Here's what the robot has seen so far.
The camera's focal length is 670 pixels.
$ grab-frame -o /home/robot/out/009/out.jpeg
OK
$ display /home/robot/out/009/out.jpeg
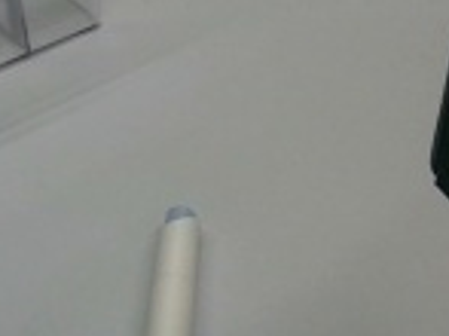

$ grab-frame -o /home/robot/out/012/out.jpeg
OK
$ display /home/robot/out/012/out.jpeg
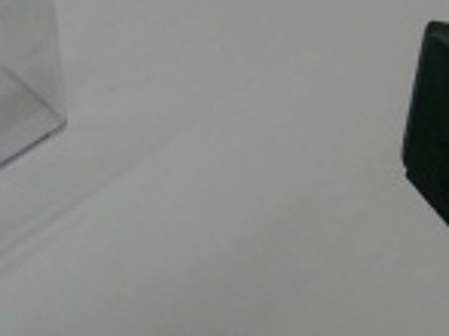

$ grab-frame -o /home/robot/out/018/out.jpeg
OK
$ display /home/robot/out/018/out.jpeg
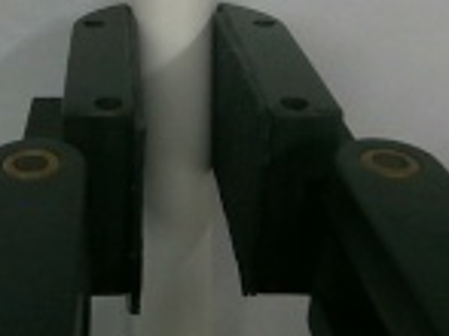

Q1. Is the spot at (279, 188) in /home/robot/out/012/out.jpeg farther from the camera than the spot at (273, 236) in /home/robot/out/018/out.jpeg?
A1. Yes.

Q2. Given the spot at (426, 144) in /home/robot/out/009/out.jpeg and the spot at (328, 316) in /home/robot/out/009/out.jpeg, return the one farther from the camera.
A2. spot at (426, 144) in /home/robot/out/009/out.jpeg

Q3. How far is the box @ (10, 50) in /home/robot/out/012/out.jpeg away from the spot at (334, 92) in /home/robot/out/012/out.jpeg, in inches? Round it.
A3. 6

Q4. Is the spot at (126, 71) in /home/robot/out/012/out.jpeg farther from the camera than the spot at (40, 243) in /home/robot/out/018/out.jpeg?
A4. Yes.

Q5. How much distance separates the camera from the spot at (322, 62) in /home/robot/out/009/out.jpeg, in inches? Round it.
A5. 12

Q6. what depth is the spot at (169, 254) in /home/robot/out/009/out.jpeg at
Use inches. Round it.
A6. 8

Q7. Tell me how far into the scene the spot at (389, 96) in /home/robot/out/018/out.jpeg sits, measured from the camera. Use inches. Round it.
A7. 5

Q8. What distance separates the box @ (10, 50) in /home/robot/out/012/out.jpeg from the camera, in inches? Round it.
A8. 10

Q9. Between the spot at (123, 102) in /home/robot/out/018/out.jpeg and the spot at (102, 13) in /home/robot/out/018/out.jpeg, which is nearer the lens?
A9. spot at (123, 102) in /home/robot/out/018/out.jpeg

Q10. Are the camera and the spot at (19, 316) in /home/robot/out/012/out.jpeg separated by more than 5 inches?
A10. Yes.

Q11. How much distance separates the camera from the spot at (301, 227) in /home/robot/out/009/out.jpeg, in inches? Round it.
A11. 9

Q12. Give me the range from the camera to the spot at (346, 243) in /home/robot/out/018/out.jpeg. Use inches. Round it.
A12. 3

